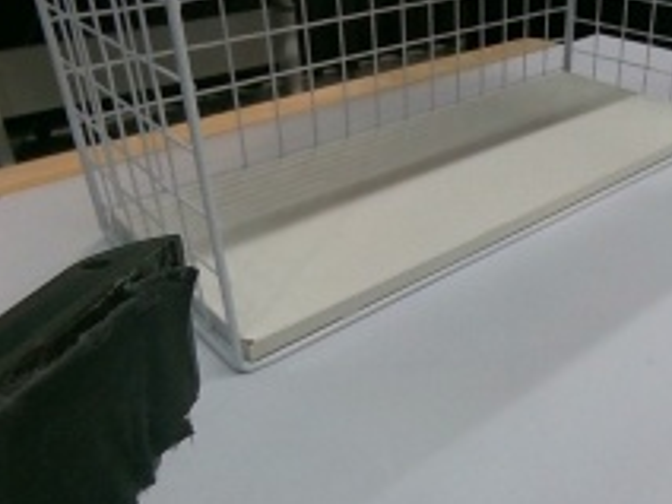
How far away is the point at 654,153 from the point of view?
428 millimetres

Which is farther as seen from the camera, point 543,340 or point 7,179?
point 7,179

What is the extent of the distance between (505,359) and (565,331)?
3.4cm

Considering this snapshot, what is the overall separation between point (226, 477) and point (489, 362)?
0.114 metres

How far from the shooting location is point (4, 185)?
0.492m

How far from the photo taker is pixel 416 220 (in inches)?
14.69

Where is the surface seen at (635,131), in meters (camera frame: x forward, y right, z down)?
(0.457, 0.211, -0.086)

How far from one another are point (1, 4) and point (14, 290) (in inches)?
67.72

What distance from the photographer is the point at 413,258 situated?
13.49 inches

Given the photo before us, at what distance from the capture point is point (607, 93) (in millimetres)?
527

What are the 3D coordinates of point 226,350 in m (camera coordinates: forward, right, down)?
(0.307, -0.045, 0.042)

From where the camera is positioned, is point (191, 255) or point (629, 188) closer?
point (191, 255)

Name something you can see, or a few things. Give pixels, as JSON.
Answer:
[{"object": "white wire basket", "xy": [175, 131]}]

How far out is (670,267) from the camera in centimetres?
33.7

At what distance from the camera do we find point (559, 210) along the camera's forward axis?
1.277 ft

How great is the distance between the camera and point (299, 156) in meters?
0.458

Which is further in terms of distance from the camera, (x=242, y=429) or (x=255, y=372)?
(x=255, y=372)

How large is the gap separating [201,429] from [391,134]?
267 mm
